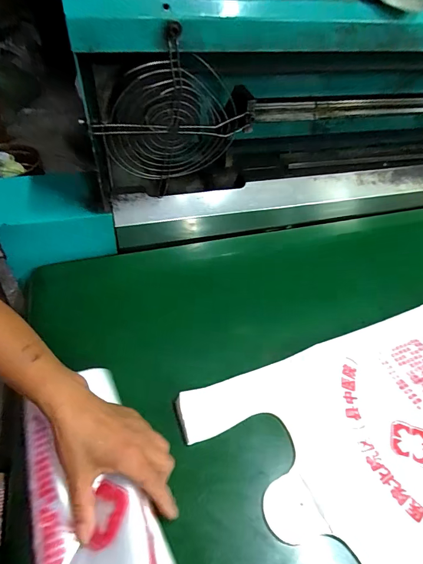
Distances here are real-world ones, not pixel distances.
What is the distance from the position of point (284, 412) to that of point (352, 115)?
0.45m

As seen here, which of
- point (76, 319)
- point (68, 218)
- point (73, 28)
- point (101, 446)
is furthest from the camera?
point (76, 319)

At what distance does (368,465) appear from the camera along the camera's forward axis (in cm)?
37.3

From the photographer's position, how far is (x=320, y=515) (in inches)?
13.43

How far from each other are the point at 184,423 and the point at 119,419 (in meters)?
0.08

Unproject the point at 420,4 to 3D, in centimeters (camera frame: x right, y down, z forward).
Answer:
(24.1, -32.1, 39.4)

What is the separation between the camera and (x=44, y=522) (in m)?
0.30

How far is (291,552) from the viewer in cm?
32.2

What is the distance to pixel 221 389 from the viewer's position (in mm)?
416

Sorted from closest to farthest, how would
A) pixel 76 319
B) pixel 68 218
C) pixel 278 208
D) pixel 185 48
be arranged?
pixel 185 48, pixel 68 218, pixel 278 208, pixel 76 319

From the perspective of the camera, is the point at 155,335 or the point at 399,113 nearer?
the point at 399,113

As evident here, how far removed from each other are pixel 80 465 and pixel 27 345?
12.4cm

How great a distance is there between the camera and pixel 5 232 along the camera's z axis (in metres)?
0.49

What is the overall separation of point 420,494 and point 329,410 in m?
0.12

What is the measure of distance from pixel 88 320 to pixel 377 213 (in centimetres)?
60.8

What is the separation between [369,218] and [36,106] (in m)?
2.35

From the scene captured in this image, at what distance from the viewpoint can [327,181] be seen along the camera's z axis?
24.39 inches

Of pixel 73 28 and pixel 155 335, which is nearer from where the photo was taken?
pixel 73 28

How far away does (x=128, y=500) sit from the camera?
12.22 inches

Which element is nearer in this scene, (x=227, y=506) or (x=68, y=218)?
(x=227, y=506)

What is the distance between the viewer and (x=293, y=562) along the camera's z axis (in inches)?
12.50

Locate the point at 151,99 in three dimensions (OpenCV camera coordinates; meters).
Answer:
(-0.071, -0.214, 0.401)

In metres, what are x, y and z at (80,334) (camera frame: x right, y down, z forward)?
(-0.258, 0.104, 0.673)
